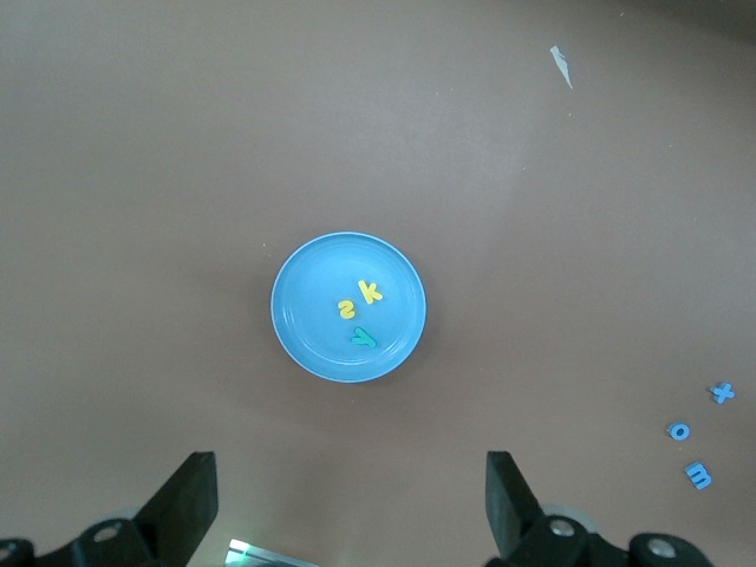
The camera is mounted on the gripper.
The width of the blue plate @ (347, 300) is 0.197 m.
